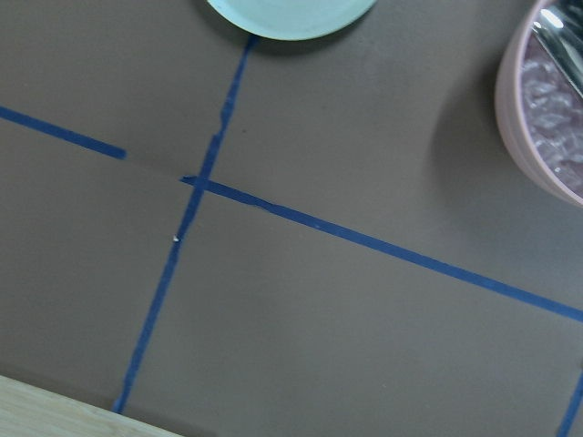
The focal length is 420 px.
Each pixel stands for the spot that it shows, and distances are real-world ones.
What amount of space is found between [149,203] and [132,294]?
0.085 metres

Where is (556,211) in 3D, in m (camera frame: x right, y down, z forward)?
(0.246, -0.005, 0.390)

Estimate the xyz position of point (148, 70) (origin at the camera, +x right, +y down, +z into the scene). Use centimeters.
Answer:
(-12.8, -13.2, 37.7)

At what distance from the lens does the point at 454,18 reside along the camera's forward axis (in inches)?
14.98

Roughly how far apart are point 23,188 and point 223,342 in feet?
0.756

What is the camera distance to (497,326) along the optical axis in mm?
394

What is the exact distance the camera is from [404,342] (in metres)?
0.394

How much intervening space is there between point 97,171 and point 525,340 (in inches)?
16.80

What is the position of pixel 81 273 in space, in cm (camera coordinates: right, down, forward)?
(-19.2, 5.2, 38.5)

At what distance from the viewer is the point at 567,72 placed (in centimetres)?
37.0

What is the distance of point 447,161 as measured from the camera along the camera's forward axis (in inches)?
15.20

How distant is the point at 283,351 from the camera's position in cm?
39.1

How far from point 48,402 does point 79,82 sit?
0.295 m

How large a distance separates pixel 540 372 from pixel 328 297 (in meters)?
0.215

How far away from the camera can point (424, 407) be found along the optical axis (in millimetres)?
397

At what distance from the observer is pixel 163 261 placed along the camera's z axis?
15.13 inches

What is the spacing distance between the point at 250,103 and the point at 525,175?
26.2cm

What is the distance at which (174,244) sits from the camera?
38.4cm
